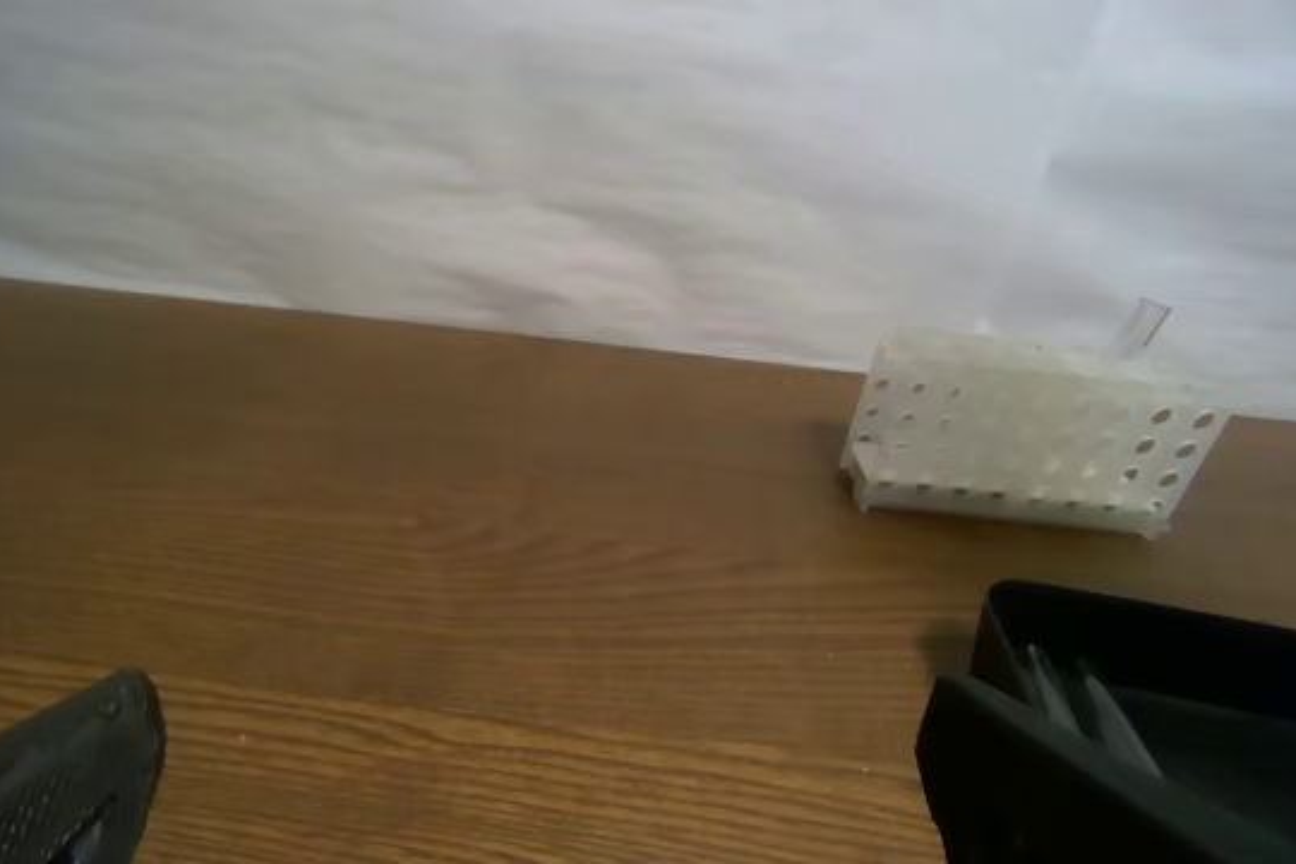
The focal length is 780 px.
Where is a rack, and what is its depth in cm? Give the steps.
Position in the image: (1021, 433)
Edge pixels: (1026, 520), (1045, 344)
Span in the image = sqrt((1045 - 1026)^2 + (520 - 344)^2) = 177 px
True span: about 10.5 cm
Distance from the camera = focal length * true span / span in the image = 780 * 10.5 / 177 = 46.3 cm
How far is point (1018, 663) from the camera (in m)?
0.317
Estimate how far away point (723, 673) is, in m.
0.340
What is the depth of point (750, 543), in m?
0.423
